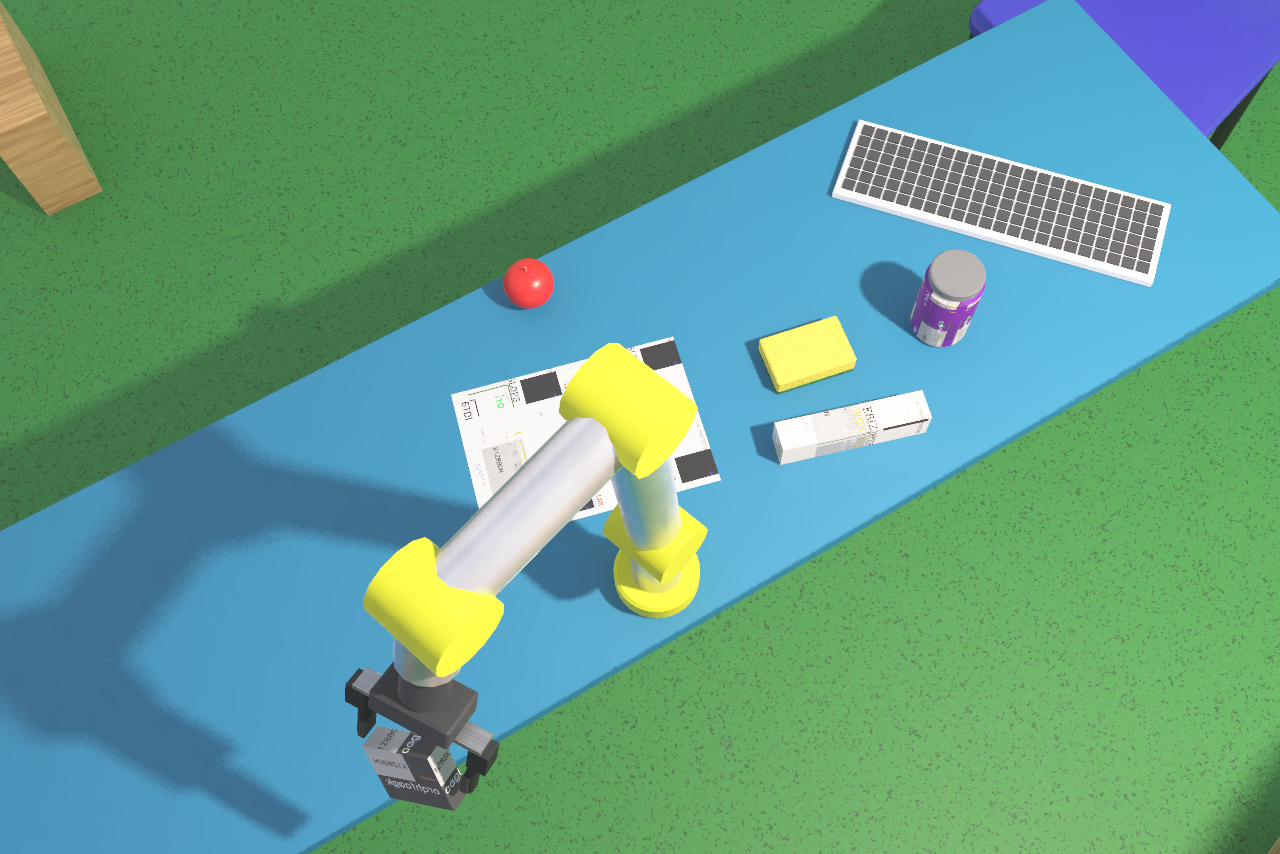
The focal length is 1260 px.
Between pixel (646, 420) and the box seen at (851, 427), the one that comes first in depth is pixel (646, 420).
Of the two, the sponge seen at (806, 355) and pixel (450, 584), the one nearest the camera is pixel (450, 584).
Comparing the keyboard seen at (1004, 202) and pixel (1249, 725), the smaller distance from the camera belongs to the keyboard seen at (1004, 202).
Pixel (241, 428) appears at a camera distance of 1.61 m.
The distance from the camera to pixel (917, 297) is 1.60 m.
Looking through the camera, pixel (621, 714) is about 2.14 m away.
